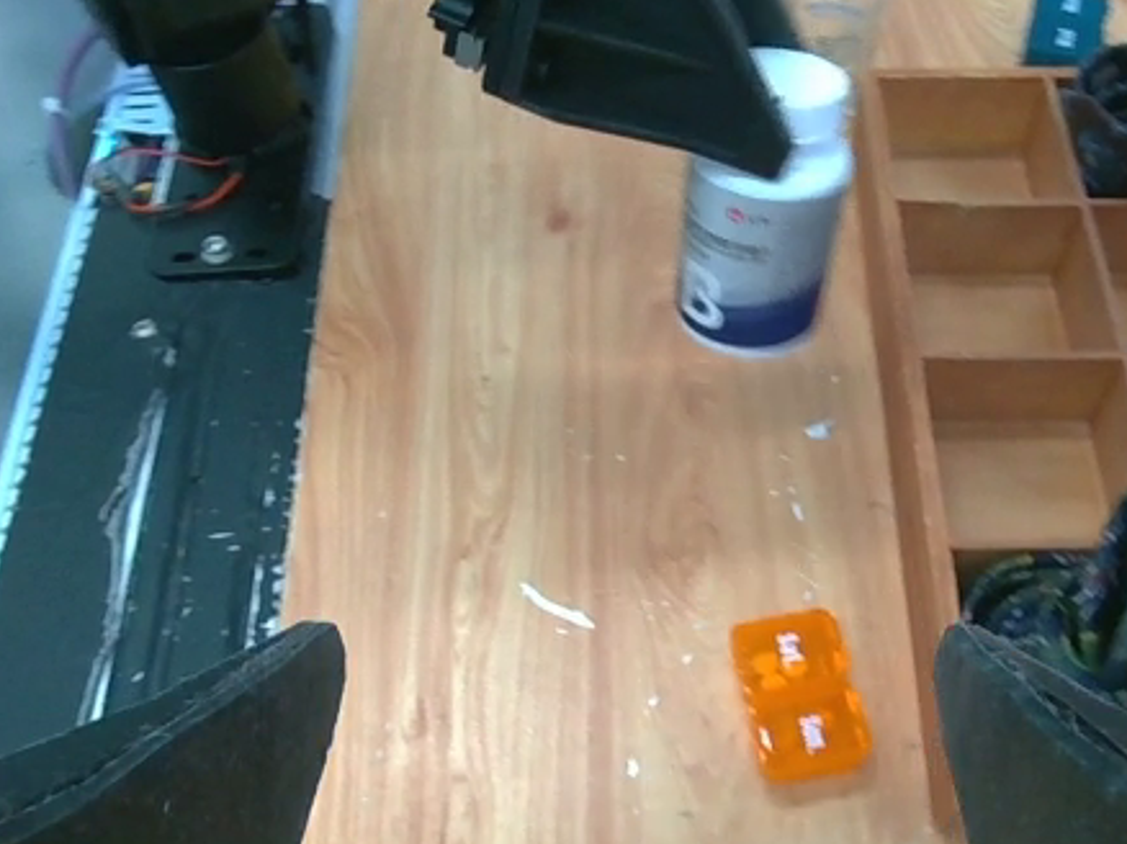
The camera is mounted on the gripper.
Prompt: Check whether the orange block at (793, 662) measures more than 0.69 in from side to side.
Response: Yes.

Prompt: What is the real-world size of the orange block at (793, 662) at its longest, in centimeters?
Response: The length of the orange block at (793, 662) is about 5.8 cm.

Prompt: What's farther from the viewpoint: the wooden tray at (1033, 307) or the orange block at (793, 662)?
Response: Measured from the camera, the farther of the wooden tray at (1033, 307) and the orange block at (793, 662) is the wooden tray.

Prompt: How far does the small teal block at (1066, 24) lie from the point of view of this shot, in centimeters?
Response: The estimated depth of the small teal block at (1066, 24) from the camera is 52.7 cm.

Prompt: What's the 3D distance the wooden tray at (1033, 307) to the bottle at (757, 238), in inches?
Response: distance from the wooden tray at (1033, 307) to the bottle at (757, 238) is roughly 8.3 in

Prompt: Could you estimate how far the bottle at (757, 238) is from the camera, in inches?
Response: The depth of the bottle at (757, 238) is 12.0 in.

